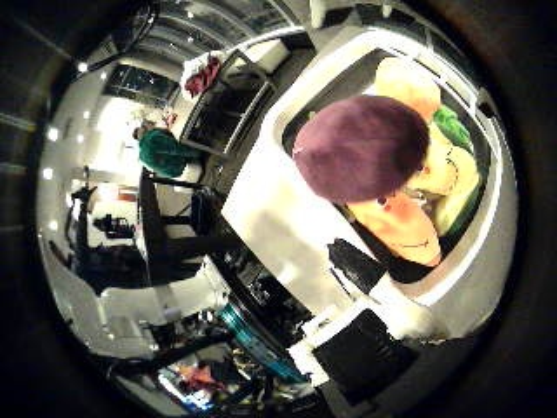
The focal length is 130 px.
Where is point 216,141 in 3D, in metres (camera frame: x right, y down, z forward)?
(-0.836, -0.898, 1.613)

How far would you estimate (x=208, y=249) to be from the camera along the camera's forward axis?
535 mm

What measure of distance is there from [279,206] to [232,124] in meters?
1.68

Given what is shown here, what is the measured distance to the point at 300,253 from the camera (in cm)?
26.5

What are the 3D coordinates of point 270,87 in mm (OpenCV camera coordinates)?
(-73, -1440, 1240)

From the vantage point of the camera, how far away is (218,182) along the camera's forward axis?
1569 mm

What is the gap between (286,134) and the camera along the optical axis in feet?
0.66

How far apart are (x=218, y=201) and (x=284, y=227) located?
998 mm

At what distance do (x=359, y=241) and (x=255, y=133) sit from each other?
1.50 m

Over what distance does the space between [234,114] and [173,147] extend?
2.730 ft

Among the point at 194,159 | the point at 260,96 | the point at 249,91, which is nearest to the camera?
the point at 260,96

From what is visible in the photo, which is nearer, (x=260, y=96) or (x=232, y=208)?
(x=232, y=208)

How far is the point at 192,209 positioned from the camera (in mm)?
1158

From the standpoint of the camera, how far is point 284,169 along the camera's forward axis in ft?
0.49

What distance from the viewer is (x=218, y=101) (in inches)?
68.10

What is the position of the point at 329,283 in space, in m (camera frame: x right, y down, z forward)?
(0.106, 0.153, 0.227)

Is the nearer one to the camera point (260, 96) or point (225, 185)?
point (260, 96)

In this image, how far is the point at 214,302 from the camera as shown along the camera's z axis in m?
0.30

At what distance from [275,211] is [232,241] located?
17.87 inches

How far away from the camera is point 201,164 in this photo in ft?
5.54

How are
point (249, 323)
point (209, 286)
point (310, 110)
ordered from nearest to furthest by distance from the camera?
1. point (310, 110)
2. point (249, 323)
3. point (209, 286)

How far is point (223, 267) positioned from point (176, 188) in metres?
1.83

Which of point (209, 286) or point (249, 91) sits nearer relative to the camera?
point (209, 286)
